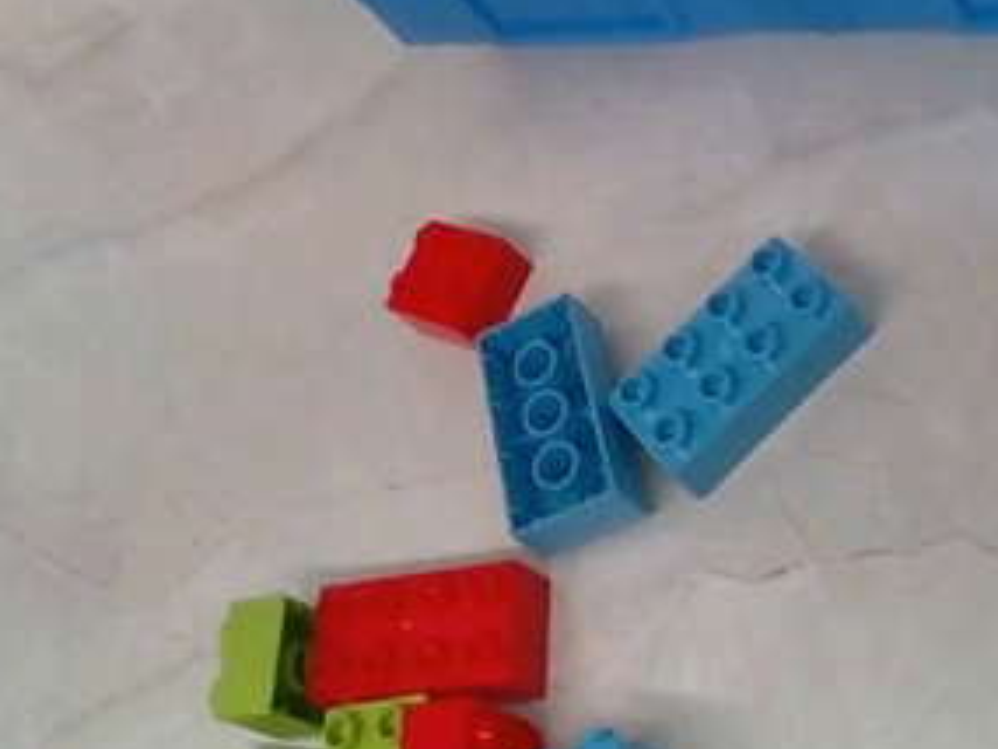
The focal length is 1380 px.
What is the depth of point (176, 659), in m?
0.42
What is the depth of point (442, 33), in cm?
45.7
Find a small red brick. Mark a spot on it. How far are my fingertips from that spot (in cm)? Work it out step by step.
Where the fingertips would meet: at (590, 733), depth ~ 9.3 cm
Small red brick: at (456, 278), depth ~ 41.1 cm
Ahead = object depth - fingertip depth = 41.1 - 9.3 = 31.8 cm
Right of the fingertips ~ -3.5 cm
Down from the fingertips ~ -1.6 cm
Total distance = sqrt(ahead**2 + right**2 + down**2) = sqrt(31.8**2 + (-3.5)**2 + (-1.6)**2) = 32.0 cm
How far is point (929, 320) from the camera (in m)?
0.35
